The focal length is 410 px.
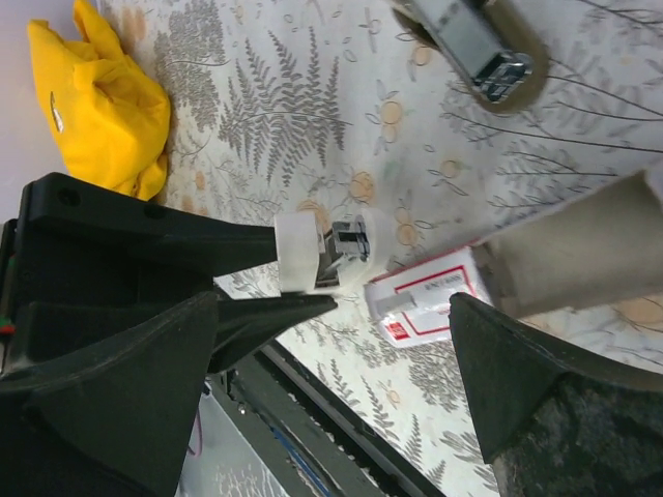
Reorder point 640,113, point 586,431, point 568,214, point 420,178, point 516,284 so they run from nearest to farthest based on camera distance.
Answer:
point 586,431 < point 640,113 < point 568,214 < point 516,284 < point 420,178

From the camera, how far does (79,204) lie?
0.163 metres

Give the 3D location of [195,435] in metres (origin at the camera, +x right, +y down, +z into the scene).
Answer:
(-0.209, 0.273, 0.602)

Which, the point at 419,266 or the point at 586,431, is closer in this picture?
the point at 586,431

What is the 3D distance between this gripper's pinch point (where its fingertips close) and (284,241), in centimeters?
2.9

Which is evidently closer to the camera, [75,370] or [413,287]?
[75,370]

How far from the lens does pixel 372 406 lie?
0.262 m

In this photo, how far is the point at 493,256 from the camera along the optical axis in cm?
17.1

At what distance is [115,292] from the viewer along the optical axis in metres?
0.181

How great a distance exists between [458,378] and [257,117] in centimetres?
21.6

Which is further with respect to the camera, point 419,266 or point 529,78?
point 419,266

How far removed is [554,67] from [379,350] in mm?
169

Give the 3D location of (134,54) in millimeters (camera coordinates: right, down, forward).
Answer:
(-225, -222, 448)

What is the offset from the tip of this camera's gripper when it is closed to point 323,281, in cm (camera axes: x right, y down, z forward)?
(-0.4, -0.7, 2.0)

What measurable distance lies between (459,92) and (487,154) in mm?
29

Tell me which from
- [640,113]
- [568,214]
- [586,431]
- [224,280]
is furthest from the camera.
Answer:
[224,280]

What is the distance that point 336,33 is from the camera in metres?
0.214

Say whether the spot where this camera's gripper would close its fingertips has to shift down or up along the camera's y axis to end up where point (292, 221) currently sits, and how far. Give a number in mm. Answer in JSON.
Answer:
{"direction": "up", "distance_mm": 31}

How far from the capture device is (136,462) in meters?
0.089

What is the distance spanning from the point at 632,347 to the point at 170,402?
6.00 inches

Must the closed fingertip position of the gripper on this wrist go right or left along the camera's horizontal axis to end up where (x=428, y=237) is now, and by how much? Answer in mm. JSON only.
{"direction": "right", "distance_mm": 46}

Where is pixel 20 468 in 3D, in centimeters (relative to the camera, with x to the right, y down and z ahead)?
(-4.7, 3.2, 6.0)

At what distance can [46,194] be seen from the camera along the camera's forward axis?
156mm

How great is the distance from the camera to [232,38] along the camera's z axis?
0.955ft

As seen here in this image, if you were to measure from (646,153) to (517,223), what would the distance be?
0.157 feet

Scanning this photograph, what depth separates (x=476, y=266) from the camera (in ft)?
0.529

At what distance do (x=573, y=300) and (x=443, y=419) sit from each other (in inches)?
4.00
